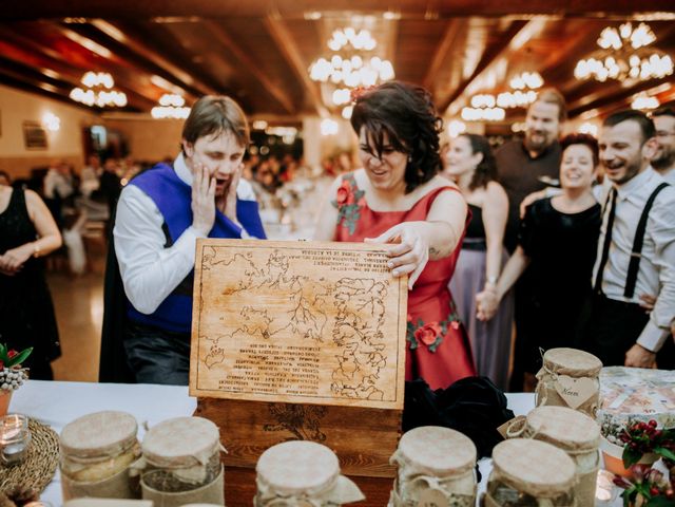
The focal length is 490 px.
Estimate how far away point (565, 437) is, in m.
0.773
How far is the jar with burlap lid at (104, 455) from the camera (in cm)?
73.6
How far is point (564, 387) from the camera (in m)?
0.969
